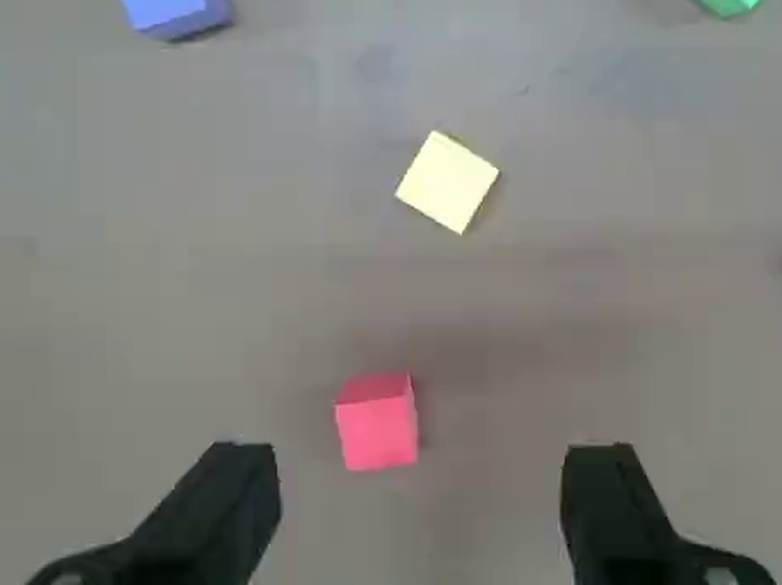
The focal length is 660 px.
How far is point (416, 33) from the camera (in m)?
0.560
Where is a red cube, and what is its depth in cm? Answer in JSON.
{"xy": [377, 423], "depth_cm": 55.7}
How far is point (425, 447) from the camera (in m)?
0.628
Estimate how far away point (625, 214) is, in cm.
58.9
